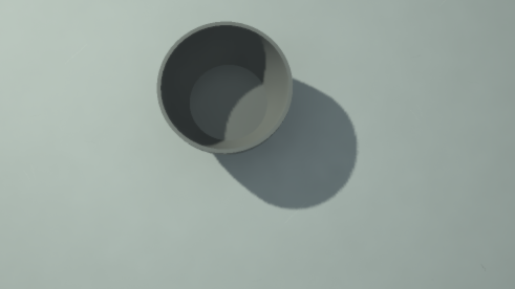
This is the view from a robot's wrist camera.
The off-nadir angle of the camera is 10°.
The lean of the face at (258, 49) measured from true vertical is 16°.
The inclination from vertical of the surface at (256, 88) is 90°.
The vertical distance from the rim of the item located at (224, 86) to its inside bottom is 4.0 cm.
